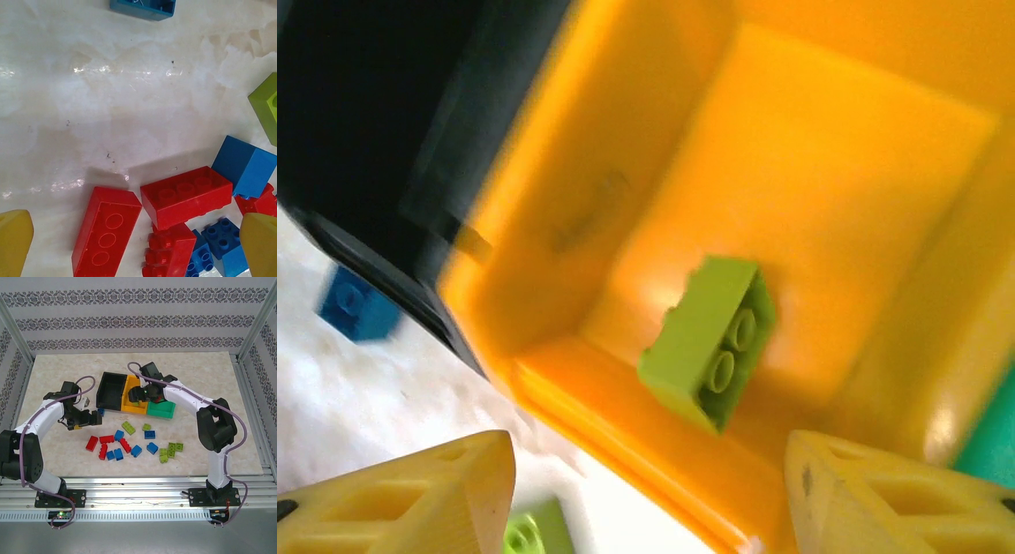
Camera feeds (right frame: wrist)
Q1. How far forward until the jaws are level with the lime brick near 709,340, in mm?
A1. 44

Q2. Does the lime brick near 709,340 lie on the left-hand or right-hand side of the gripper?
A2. right

